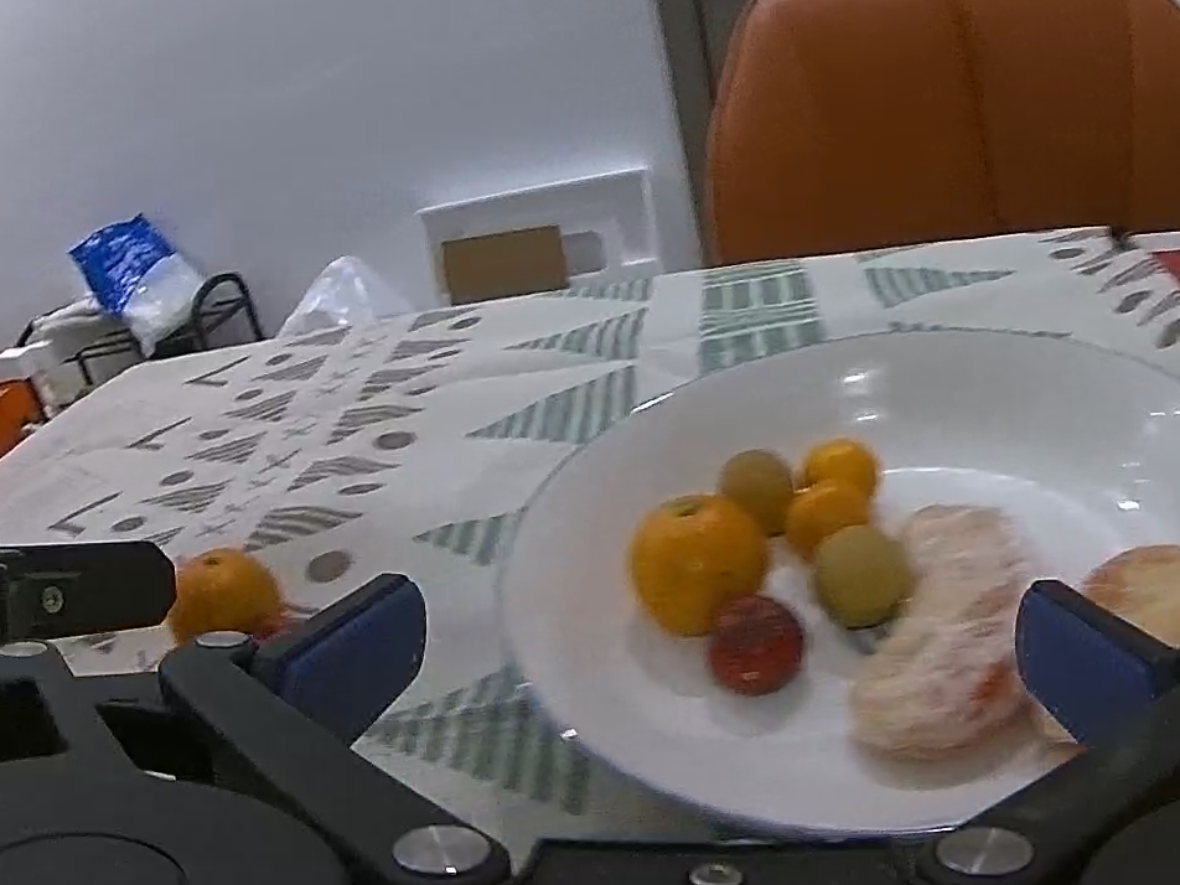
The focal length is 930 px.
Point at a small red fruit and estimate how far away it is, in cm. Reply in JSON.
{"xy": [755, 645], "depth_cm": 21.8}
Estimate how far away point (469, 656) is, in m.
0.254
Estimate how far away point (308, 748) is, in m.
0.067
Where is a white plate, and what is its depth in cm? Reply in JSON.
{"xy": [1124, 413], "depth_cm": 26.4}
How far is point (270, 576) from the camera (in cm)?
27.6
